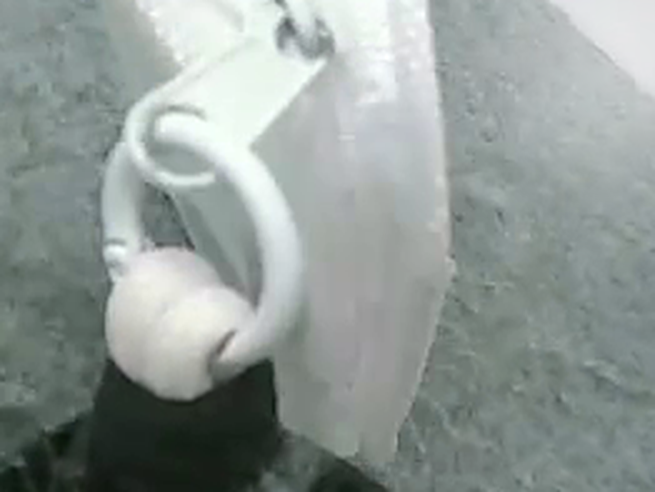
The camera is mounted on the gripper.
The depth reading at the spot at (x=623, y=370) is 36.1 cm.
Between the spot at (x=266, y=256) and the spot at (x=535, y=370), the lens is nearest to the spot at (x=266, y=256).
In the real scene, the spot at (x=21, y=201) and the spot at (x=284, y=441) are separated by 19.0 cm, point to point.
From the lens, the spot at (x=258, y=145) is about 11.9 cm away.
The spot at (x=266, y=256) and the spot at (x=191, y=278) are 0.9 cm apart.
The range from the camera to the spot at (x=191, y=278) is 12.0 cm.
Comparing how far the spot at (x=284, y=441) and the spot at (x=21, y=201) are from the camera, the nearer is the spot at (x=284, y=441).
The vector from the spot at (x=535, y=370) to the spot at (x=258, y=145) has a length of 24.0 cm.
